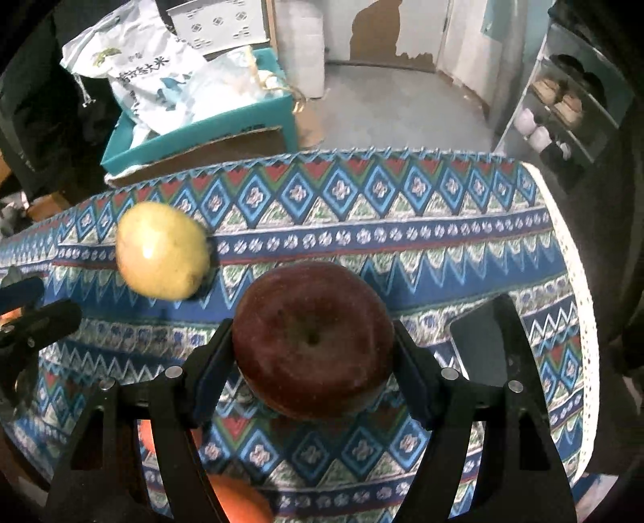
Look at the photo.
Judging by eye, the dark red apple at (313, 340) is 9 cm from the camera.
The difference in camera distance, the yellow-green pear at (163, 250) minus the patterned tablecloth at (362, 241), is -5 cm.
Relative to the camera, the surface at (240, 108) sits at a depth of 31 cm.
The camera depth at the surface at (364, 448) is 14 cm.
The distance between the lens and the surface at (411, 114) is 87 cm.
